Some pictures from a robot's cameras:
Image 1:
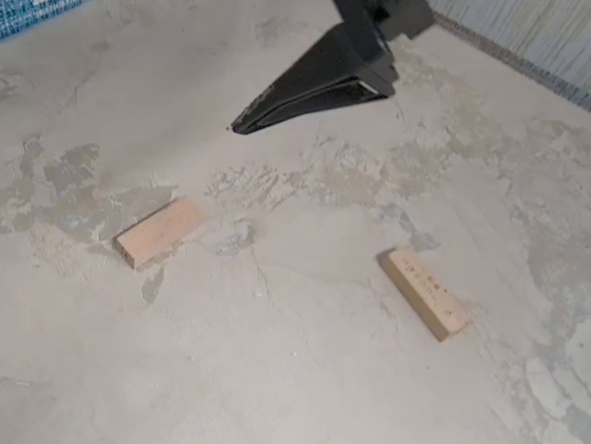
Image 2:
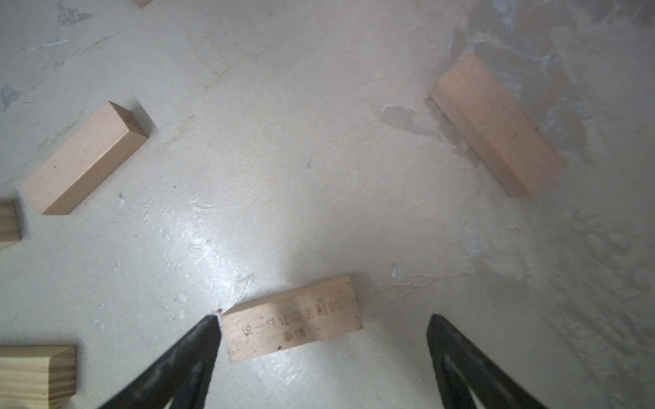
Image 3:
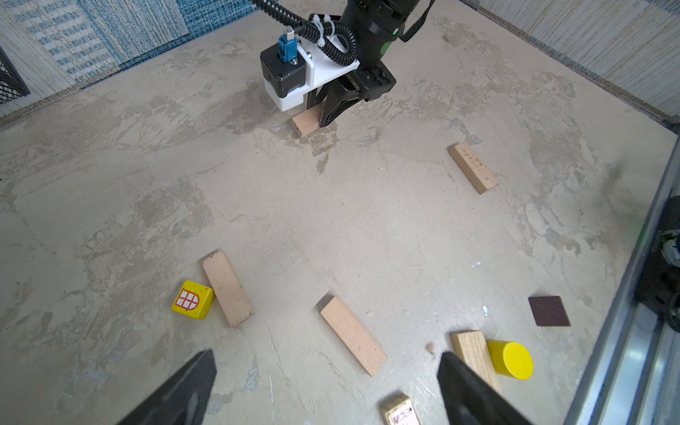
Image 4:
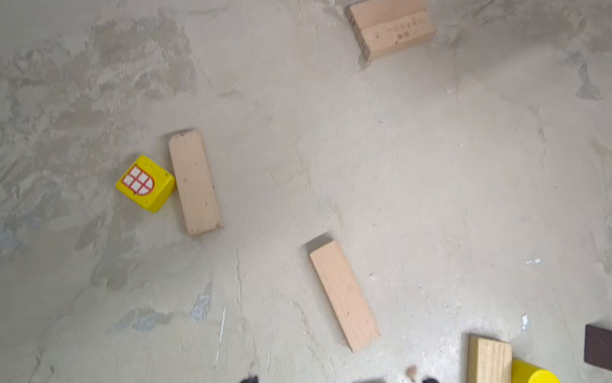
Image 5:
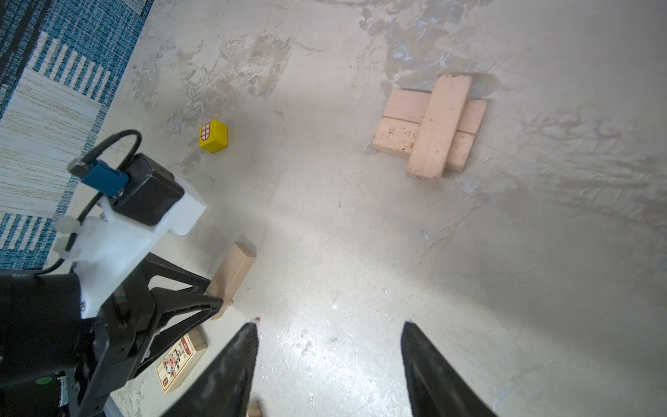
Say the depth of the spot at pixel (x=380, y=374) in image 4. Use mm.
257
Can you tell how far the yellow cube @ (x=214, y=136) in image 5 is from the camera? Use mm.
289
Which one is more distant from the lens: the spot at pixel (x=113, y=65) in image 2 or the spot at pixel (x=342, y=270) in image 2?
spot at pixel (x=113, y=65) in image 2
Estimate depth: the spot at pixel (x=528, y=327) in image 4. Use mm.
269
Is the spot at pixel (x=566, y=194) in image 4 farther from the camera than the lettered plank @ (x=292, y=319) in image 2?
yes
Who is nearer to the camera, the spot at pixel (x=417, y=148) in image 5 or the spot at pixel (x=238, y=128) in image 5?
spot at pixel (x=417, y=148) in image 5
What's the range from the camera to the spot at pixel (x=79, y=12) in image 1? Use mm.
570
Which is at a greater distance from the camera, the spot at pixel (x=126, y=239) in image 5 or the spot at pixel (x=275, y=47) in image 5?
spot at pixel (x=275, y=47) in image 5
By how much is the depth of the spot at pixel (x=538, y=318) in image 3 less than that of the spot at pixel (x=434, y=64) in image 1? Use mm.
398
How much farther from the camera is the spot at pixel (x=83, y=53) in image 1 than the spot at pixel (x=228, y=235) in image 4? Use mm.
257
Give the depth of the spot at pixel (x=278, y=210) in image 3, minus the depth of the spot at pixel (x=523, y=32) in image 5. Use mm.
122
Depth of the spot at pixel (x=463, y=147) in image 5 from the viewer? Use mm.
175
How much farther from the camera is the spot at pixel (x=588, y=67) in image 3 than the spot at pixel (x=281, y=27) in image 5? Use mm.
189
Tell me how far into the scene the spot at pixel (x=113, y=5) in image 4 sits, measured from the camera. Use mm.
304
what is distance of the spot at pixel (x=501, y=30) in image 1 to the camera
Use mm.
749
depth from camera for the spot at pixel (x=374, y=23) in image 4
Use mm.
301
